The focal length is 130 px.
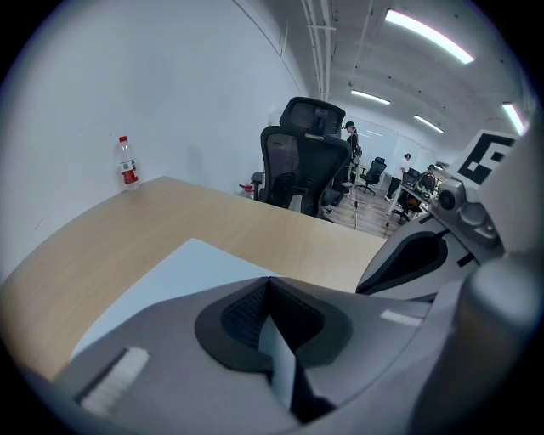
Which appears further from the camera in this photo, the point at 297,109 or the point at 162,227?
the point at 297,109

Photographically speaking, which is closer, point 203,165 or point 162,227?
point 162,227

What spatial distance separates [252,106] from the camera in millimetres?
1063

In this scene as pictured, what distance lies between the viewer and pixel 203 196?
0.403 metres

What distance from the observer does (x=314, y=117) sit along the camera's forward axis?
0.504 metres

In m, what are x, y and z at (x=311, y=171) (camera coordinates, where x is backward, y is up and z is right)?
(-0.752, 0.277, 0.259)

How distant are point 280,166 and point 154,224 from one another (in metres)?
0.685

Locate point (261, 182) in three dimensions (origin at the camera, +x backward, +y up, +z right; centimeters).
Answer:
(-106.1, 28.3, -7.3)

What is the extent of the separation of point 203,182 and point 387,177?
5.950m

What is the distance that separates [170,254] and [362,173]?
565.3cm

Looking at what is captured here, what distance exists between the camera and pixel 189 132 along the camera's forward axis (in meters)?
0.609

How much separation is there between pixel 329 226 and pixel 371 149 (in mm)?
6221

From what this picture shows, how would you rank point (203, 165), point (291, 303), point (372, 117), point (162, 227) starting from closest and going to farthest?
1. point (291, 303)
2. point (162, 227)
3. point (203, 165)
4. point (372, 117)

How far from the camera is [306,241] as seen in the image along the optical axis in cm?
27.8

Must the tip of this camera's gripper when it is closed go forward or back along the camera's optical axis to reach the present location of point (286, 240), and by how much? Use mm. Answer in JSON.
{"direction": "forward", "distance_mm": 163}

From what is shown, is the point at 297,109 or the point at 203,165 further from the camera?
the point at 203,165

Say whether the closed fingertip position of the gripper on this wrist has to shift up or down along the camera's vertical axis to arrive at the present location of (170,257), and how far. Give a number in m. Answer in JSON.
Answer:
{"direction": "down", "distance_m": 0.023}

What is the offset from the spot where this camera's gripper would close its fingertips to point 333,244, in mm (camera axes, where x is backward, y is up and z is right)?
(-169, -14, 141)

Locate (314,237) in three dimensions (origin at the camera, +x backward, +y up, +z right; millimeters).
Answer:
(-293, -52, 105)

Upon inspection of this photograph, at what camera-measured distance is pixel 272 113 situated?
1.409 metres

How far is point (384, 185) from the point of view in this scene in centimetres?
398.3

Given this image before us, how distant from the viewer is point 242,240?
25.7 centimetres

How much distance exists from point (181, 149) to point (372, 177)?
5407 mm

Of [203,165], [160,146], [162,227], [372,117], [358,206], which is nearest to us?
[162,227]

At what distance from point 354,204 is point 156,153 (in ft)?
11.091

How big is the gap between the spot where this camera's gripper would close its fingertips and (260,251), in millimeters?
133

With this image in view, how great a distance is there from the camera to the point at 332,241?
11.31 inches
